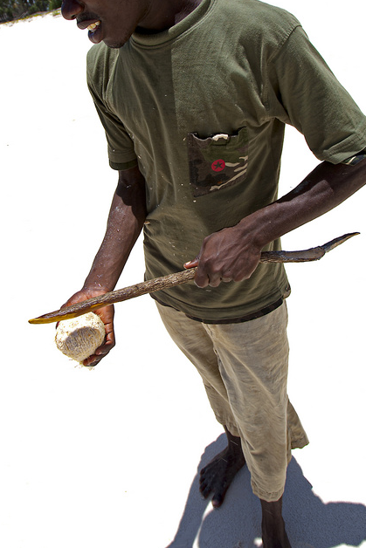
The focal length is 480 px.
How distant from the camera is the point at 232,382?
1663 mm

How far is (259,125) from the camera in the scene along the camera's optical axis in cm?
118

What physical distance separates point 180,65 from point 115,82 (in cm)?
27

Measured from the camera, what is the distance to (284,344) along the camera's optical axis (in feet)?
5.27

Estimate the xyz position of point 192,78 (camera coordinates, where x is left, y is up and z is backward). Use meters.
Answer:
(-0.02, 0.48, -1.12)

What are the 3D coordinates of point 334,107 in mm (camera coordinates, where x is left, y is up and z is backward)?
(-352, 384, -1072)

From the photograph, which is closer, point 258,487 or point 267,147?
point 267,147

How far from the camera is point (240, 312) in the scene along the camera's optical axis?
146cm

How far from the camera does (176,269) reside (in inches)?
61.0

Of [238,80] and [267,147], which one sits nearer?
[238,80]

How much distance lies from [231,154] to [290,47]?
0.30 metres

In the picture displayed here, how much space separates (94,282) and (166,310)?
0.28 m

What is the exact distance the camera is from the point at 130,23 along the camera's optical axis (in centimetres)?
110

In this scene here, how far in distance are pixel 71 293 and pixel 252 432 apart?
7.09 feet

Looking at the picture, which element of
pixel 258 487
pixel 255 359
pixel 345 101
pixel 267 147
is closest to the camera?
pixel 345 101

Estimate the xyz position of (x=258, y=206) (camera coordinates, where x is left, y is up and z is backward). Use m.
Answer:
(-0.22, 0.20, -1.38)

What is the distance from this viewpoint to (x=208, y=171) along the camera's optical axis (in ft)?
4.10

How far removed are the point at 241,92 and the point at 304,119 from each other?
0.16 m

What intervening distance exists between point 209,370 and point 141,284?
621mm

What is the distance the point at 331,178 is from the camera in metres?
1.15

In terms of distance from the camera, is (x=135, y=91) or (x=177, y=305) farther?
(x=177, y=305)

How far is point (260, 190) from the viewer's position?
135cm

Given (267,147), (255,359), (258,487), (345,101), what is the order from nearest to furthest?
(345,101) < (267,147) < (255,359) < (258,487)
